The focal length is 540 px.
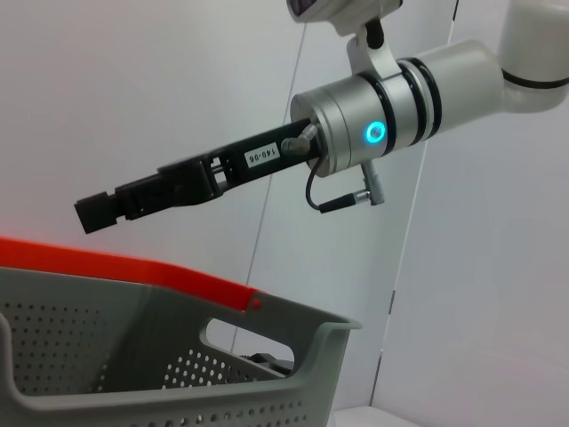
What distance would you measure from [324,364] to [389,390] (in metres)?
0.659

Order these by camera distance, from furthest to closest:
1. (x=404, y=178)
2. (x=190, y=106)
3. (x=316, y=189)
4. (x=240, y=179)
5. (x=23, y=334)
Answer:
(x=404, y=178) → (x=316, y=189) → (x=190, y=106) → (x=23, y=334) → (x=240, y=179)

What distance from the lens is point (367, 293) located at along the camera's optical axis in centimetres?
91.6

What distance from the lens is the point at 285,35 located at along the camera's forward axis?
2.206ft

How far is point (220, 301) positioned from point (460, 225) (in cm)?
57.1

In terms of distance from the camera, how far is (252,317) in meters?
0.490

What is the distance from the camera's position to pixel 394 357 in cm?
96.9

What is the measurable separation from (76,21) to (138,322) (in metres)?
0.282

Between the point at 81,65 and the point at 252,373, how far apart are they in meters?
0.309

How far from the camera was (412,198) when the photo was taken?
993mm

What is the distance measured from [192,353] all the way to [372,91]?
0.303m

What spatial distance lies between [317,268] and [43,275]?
41.8 cm

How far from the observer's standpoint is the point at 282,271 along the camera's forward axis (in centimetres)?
73.2

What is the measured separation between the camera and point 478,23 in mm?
993

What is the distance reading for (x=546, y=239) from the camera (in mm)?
864

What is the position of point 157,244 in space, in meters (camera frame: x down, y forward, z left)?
(0.028, 0.567, 0.126)

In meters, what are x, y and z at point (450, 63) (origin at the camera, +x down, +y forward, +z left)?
(-0.105, 0.372, -0.117)

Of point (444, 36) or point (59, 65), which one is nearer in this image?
point (59, 65)

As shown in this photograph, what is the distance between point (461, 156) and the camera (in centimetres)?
96.6

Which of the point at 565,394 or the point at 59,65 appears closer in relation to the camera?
the point at 59,65

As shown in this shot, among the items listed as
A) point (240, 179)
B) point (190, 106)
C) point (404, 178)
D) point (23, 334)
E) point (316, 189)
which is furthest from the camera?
point (404, 178)

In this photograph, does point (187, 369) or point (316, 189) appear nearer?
point (187, 369)

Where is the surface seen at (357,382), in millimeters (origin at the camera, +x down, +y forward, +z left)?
(284, 931, -135)
